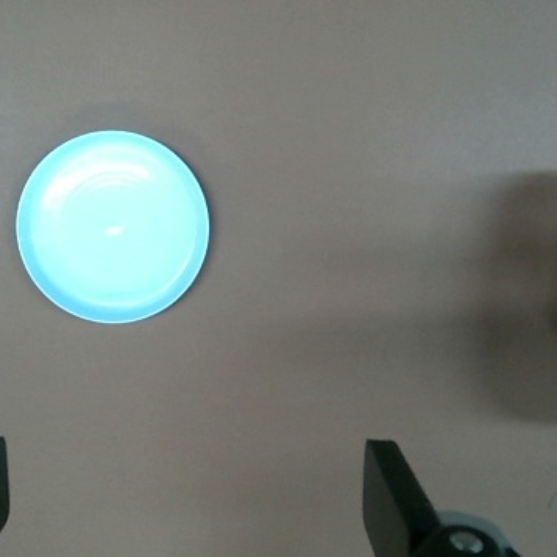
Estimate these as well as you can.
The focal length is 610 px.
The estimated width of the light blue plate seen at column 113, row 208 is 18.5 centimetres.
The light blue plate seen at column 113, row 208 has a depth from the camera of 59.2 centimetres.
